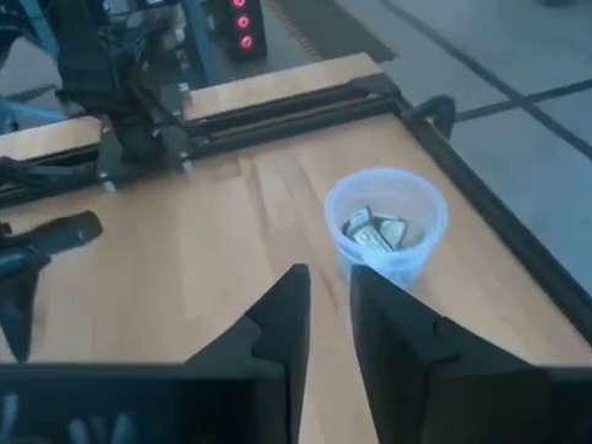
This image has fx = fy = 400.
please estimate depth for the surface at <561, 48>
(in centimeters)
230.7
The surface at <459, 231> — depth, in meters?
0.436
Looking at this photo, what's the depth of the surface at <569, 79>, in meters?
2.090
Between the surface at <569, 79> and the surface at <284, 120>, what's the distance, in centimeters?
218.5
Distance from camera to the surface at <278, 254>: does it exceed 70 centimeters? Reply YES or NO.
NO
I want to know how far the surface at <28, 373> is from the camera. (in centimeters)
3.5
